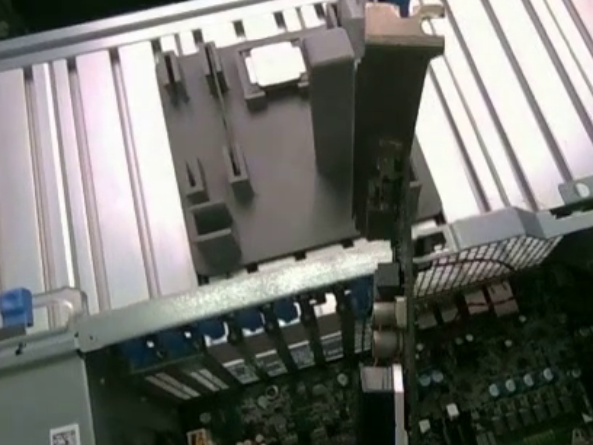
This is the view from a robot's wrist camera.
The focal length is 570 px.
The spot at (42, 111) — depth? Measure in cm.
55.5 centimeters

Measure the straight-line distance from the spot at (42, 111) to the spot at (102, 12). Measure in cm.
90.5 centimeters

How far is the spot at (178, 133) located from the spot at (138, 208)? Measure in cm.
7.5 centimeters

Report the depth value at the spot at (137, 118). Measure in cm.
54.2 centimeters

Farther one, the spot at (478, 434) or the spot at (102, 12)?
the spot at (102, 12)

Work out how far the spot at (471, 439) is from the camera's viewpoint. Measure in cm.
37.1 centimeters

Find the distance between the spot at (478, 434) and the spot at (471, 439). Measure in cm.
0.8 centimeters

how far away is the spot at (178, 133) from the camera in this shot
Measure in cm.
52.1 centimeters

